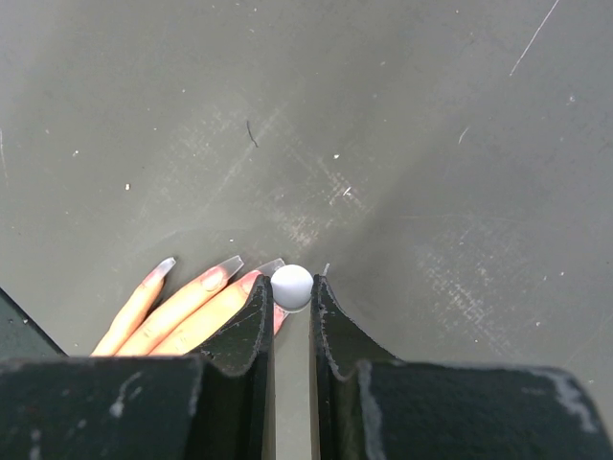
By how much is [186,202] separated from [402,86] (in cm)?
11.7

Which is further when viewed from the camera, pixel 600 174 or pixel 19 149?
pixel 19 149

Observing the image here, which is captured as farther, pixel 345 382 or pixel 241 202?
pixel 241 202

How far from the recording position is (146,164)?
7.59 inches

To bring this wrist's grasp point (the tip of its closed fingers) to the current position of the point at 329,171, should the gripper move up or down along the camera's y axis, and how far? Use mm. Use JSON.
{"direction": "up", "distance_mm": 49}

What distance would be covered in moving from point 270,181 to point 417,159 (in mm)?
68

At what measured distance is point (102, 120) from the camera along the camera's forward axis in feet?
0.641

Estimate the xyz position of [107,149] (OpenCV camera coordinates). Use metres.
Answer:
(-0.105, -0.044, 0.197)

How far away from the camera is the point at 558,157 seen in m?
0.151

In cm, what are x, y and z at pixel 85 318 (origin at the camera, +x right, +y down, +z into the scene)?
(-12.7, 4.9, 21.4)

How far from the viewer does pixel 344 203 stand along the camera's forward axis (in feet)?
0.567

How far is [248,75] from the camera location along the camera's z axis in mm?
175

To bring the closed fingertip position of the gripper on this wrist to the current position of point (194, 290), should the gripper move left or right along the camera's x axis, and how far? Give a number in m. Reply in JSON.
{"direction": "left", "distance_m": 0.051}

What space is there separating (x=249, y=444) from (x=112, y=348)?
0.155 meters

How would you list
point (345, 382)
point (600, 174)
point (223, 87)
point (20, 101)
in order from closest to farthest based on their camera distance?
point (345, 382) → point (600, 174) → point (223, 87) → point (20, 101)

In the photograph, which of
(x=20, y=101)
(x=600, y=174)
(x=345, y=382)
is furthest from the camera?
(x=20, y=101)

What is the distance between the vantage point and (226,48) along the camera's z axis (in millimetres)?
175

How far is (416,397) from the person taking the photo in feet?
0.105

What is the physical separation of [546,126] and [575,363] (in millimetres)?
102

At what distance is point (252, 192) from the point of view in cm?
18.2

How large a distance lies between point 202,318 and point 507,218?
0.472 ft

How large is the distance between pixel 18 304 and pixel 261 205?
16.8cm

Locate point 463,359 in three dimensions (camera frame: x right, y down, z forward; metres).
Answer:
(0.072, 0.058, 0.170)

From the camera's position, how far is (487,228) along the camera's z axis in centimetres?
16.1

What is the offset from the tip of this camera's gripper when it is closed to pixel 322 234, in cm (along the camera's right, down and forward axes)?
(1.1, -2.0, 2.8)

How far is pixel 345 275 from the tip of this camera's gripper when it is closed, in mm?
36

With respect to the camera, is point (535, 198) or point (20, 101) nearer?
point (535, 198)
